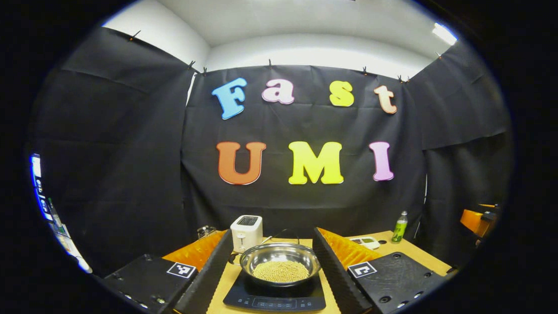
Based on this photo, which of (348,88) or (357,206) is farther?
(348,88)

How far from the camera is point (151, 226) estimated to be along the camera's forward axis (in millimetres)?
582

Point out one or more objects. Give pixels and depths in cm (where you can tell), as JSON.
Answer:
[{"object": "black induction cooktop", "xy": [274, 299]}, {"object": "white toaster", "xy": [246, 233], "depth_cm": 57.1}, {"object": "pot", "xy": [280, 264], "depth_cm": 42.5}]

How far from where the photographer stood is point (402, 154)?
0.876m

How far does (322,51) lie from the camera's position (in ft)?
4.915

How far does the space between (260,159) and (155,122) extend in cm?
73.1

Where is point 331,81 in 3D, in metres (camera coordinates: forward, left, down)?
(1.049, -0.404, -0.658)

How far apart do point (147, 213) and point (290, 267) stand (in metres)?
0.773

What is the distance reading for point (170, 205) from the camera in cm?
75.8

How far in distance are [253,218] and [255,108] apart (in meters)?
0.787

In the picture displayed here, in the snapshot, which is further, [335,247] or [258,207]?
[258,207]

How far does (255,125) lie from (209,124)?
0.332m

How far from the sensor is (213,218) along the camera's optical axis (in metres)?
0.914

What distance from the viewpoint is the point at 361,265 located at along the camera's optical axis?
0.063 m

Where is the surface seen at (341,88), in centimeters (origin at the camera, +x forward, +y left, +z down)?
(103.3, -47.1, -58.7)

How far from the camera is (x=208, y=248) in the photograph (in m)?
0.097

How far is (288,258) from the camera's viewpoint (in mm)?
457

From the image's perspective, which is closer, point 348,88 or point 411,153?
point 411,153
